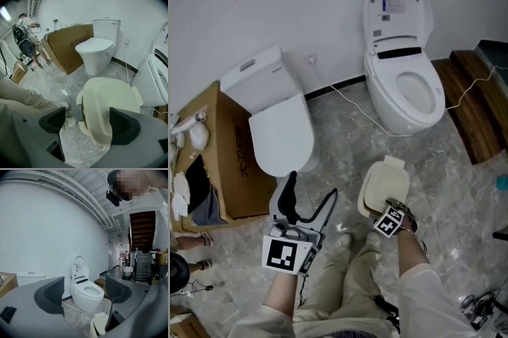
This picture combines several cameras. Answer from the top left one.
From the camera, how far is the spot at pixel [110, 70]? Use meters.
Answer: 0.745 meters
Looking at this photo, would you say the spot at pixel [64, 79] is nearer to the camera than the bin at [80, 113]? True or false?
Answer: False
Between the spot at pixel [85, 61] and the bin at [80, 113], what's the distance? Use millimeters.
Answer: 539 millimeters
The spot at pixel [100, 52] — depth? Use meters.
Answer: 0.374 meters
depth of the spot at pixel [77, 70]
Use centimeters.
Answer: 85.6 centimeters
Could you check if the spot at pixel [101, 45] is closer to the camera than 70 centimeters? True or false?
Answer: True
